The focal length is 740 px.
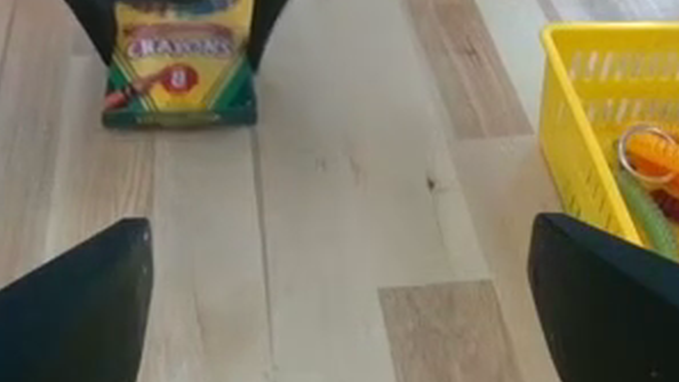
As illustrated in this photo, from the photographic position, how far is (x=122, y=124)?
332 millimetres

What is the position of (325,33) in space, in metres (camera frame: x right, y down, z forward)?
(-0.008, -0.084, 0.390)

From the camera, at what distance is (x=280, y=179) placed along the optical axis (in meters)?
0.327

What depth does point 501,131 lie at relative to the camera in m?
0.355

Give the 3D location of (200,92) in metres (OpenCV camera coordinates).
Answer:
(-0.064, -0.045, 0.332)

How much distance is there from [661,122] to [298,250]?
0.594 ft

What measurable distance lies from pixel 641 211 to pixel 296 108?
0.513ft

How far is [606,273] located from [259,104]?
27.8cm

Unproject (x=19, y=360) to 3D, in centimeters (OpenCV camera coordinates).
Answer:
(-2.8, 1.5, 6.4)

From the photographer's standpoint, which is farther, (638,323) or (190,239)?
(190,239)

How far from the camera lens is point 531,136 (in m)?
0.354

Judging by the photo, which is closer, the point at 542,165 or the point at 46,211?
the point at 46,211

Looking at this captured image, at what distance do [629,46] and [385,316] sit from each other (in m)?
0.157

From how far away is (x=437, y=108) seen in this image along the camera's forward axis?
362mm

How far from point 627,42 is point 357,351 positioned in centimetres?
17.4

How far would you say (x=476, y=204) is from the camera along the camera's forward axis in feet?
1.071

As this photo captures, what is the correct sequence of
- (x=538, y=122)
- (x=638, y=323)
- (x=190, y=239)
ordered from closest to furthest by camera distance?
1. (x=638, y=323)
2. (x=190, y=239)
3. (x=538, y=122)

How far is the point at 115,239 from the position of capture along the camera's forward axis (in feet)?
0.309

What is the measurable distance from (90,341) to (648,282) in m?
0.061

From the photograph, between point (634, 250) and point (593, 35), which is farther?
point (593, 35)

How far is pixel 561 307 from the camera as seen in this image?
0.101 meters

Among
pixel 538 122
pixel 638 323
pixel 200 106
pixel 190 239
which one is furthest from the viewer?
pixel 538 122

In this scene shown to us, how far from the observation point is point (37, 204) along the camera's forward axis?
30.7 cm
